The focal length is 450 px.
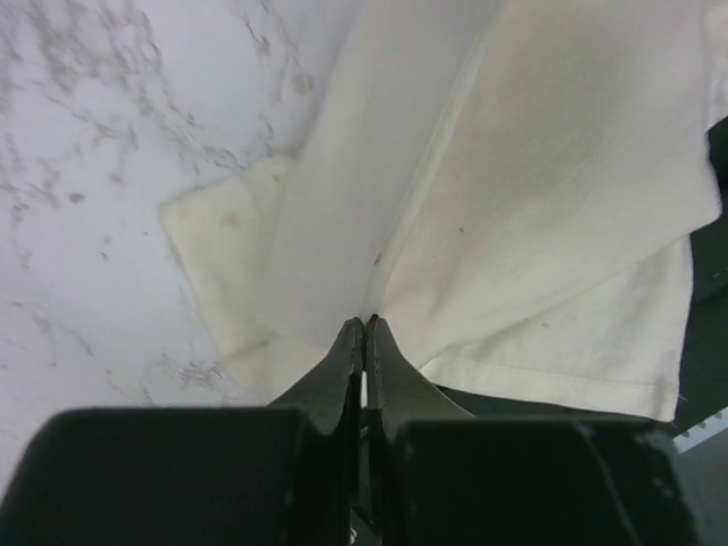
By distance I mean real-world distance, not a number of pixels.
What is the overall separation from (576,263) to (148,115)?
261 millimetres

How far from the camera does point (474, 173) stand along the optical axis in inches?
9.26

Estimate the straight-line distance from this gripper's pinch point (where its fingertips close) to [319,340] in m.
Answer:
0.134

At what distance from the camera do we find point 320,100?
0.853 ft

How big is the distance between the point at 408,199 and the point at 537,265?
0.075 metres

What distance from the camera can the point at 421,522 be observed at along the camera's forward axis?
0.099 ft

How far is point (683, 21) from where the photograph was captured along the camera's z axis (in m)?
0.209

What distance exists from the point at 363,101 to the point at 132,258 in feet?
0.595

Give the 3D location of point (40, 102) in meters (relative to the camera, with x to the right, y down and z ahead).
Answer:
(-0.206, -0.108, 0.275)

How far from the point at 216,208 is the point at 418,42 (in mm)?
154

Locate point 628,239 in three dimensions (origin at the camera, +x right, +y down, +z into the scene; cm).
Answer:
(12.9, -1.8, 22.1)

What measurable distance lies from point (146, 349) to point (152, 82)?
6.87 inches

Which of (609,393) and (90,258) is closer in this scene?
(609,393)

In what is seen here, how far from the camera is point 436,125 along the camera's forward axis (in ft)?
0.773

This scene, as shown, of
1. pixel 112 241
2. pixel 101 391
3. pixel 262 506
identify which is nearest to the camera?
pixel 262 506

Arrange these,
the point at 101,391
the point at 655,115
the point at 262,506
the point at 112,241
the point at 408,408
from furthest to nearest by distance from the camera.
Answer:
the point at 101,391 > the point at 112,241 > the point at 655,115 > the point at 408,408 > the point at 262,506

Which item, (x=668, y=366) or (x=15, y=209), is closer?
(x=668, y=366)

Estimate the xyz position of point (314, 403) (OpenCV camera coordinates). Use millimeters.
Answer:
(-10, 23, 80)

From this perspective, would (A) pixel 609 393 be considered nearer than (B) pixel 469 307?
No

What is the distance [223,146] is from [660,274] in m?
0.268

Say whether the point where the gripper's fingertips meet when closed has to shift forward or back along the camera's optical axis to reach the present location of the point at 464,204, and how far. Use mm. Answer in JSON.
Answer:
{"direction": "forward", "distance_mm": 86}

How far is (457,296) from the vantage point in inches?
9.03

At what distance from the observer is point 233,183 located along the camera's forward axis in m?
0.276

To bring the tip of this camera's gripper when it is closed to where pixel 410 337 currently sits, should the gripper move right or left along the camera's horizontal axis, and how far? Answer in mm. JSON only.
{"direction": "right", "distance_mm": 23}

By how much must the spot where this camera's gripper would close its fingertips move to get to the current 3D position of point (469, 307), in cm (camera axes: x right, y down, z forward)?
(5.2, -0.2, 8.1)

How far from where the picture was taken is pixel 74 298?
303 mm

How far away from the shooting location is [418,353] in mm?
240
